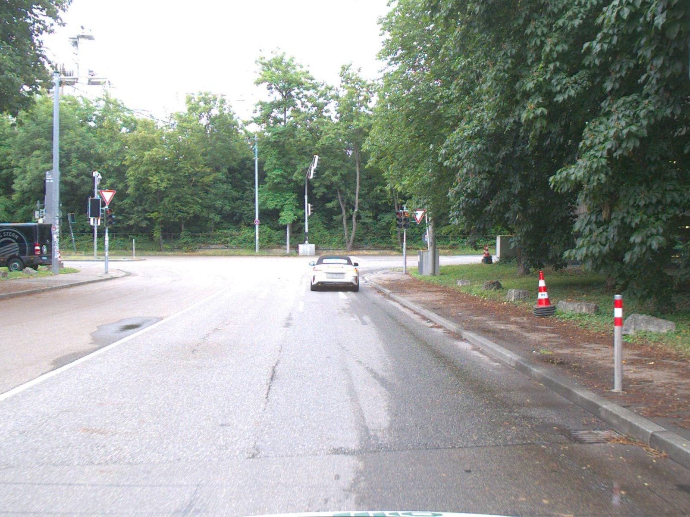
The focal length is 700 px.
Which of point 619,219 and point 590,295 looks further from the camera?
point 590,295

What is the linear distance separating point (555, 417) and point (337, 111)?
52.8m

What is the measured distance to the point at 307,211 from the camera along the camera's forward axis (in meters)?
61.3

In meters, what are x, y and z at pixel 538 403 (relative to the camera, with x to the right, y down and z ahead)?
(2.01, 1.44, 7.21)

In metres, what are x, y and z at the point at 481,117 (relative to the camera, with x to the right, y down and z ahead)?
(3.35, -3.31, 17.09)

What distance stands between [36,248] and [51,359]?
1032 inches

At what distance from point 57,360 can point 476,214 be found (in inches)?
495

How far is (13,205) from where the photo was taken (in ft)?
211

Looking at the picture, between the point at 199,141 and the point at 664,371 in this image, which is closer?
the point at 664,371

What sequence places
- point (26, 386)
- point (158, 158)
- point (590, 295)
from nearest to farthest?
point (26, 386), point (590, 295), point (158, 158)

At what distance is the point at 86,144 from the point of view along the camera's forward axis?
195ft

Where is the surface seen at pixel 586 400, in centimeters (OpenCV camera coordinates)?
(249, 139, 718)

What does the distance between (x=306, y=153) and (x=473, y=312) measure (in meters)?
50.2

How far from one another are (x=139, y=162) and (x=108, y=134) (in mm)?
4575

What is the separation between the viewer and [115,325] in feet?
47.9

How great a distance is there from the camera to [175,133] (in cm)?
5680

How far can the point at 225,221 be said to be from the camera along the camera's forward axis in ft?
215

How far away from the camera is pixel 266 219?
6409cm

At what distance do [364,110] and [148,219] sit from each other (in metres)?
21.3

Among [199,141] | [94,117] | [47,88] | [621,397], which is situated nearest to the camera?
[621,397]

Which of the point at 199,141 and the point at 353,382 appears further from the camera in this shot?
the point at 199,141

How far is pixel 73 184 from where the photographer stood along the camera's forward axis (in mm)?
57895

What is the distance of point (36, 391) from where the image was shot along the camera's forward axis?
7659mm
